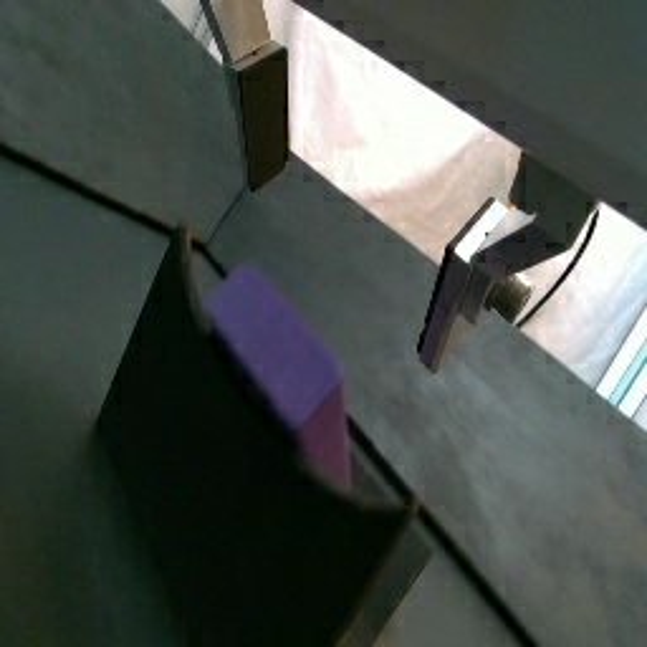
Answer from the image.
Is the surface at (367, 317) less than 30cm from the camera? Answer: no
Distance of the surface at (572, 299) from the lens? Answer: 48.2cm
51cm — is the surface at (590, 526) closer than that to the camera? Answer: yes
